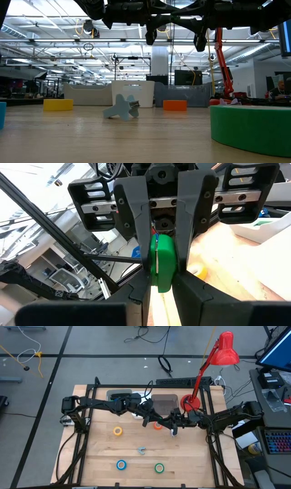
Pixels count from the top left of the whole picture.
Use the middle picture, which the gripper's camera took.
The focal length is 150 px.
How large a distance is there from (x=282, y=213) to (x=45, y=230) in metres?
0.748

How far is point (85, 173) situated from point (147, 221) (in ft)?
14.485

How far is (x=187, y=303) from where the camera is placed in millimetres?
72

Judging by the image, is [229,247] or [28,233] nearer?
[229,247]

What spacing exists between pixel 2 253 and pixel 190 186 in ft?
17.494

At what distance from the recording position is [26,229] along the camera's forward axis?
13.002 ft

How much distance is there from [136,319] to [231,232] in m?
0.516

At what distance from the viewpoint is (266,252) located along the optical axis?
0.935 feet

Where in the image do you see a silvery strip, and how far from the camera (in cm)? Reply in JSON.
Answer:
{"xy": [163, 203], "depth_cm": 14.4}

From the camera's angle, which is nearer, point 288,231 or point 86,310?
point 86,310

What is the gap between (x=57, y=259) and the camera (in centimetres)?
421.7

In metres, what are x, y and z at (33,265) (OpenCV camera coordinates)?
(-3.089, 0.559, 3.986)

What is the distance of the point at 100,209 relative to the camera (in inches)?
6.10

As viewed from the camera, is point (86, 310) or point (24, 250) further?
point (24, 250)

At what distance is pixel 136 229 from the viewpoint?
0.337ft

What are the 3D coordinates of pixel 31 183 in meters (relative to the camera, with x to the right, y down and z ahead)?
(-2.654, -1.448, 3.368)

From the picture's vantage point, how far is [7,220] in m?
3.197

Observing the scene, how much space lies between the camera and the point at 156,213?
160 mm
